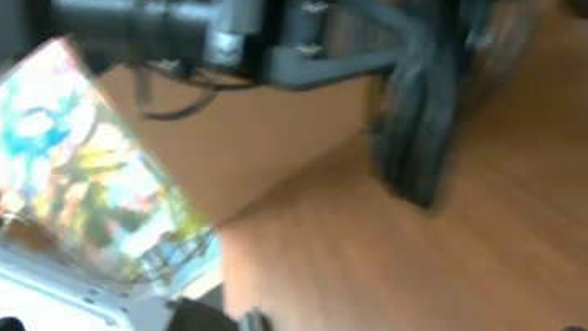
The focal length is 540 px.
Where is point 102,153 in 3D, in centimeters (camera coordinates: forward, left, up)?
(259.6, 92.7, 5.7)

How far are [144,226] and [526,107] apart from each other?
2300mm

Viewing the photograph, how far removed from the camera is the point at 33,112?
248.1 cm

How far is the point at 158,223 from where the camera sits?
2747mm

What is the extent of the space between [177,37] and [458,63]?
0.153 meters

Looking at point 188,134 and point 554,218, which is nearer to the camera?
point 554,218

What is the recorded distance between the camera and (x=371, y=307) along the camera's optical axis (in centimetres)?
60.5

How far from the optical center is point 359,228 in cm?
75.0

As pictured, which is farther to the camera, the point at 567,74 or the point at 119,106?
the point at 119,106

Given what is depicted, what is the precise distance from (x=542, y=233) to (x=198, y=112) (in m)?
0.613

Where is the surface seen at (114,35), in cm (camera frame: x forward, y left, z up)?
(28.8, 9.7, 7.1)

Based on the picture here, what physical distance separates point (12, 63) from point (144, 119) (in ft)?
2.119

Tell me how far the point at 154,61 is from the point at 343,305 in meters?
0.424

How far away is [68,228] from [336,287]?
7.697ft

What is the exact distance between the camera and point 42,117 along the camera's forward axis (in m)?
2.494

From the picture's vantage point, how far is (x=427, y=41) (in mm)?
192

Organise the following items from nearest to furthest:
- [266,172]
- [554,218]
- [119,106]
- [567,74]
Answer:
[554,218] → [567,74] → [119,106] → [266,172]

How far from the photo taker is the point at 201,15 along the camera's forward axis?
27.2cm

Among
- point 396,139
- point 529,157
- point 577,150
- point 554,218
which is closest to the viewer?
point 396,139

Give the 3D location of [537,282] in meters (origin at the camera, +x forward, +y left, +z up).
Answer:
(0.501, -0.229, -0.110)

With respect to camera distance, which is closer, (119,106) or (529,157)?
(529,157)

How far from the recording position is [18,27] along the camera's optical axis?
283 millimetres

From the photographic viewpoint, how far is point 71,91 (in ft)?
8.121
